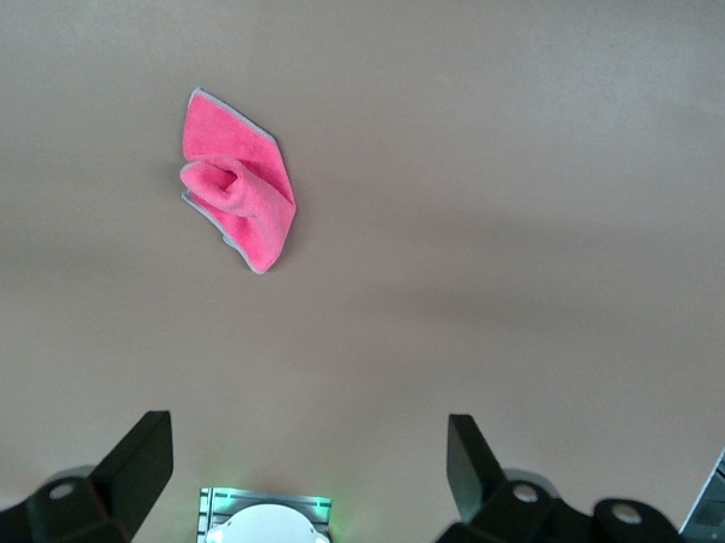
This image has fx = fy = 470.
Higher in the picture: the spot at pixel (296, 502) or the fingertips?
the fingertips
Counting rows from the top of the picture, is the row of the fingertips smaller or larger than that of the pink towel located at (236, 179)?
larger
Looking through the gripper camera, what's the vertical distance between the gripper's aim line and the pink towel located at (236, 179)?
up 9.8 centimetres
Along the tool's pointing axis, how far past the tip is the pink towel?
30.8 centimetres
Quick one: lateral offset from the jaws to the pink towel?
left 9.3 centimetres
